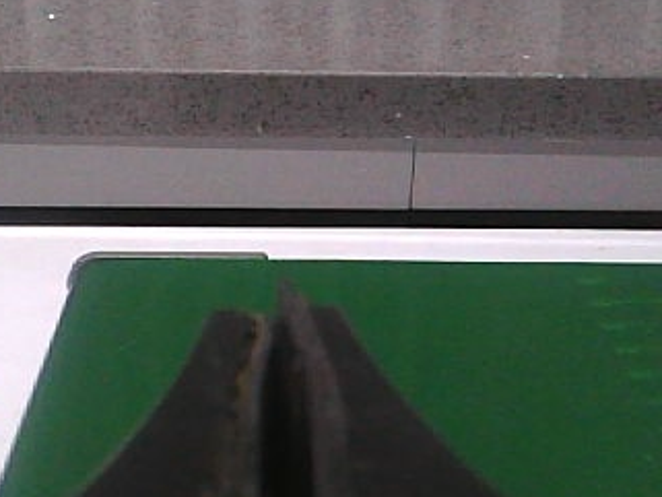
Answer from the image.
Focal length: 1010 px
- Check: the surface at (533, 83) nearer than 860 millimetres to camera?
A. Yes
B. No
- A.
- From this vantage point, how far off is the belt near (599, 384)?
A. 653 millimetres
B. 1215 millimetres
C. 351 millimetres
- C.
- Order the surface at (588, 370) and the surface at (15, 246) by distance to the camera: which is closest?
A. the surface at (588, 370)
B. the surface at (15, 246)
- A.
